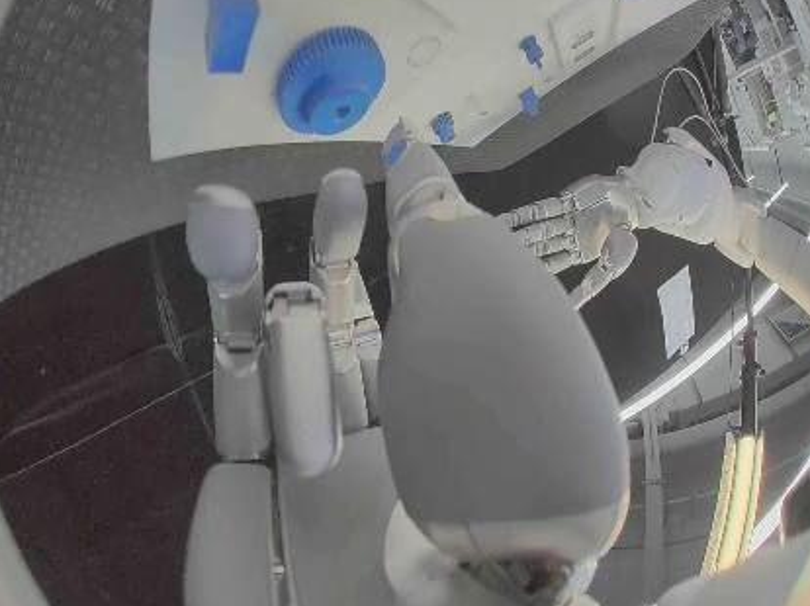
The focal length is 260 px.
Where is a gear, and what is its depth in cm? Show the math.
Position in the image: (329, 79)
Opposite edges: (329, 28), (329, 135)
Apparent size = 135 − 28 = 107 px
Physical size ≈ 4.8 cm
Depth = focal length × physical size ÷ apparent size = 260 × 4.8 ÷ 107 = 11.7 cm
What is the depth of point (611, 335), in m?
0.949
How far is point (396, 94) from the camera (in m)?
0.178
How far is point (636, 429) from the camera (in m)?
1.874
